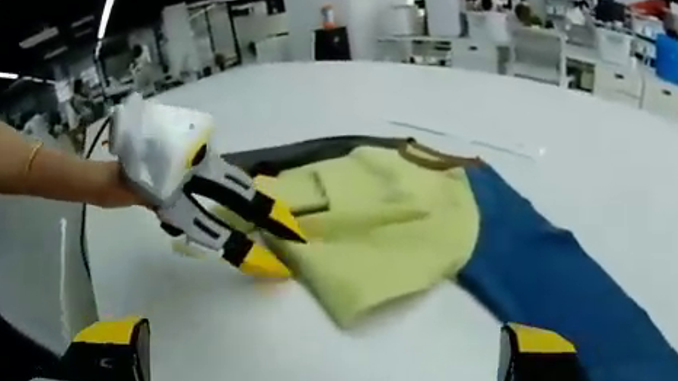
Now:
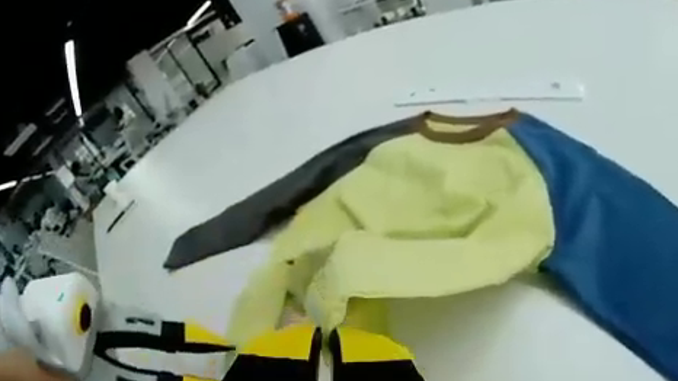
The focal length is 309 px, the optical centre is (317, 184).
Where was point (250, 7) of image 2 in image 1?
[297, 3]
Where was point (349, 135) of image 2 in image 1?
[341, 135]
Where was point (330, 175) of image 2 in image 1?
[315, 156]
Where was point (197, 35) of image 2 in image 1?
[236, 9]
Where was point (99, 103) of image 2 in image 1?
[122, 35]
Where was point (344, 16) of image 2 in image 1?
[378, 43]
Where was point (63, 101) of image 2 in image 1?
[91, 18]
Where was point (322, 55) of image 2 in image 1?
[344, 68]
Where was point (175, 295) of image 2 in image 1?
hidden
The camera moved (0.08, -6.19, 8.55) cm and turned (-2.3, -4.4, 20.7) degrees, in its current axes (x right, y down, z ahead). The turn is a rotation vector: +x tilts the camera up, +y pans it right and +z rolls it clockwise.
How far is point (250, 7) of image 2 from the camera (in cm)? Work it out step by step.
Match in image 1: (297, 3)
Lens distortion: too large to triangulate
Estimated depth ≈ 288.0 cm
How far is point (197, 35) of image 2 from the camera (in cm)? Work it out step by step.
Match in image 1: (236, 9)
Lens distortion: too large to triangulate
Estimated depth ≈ 478.7 cm
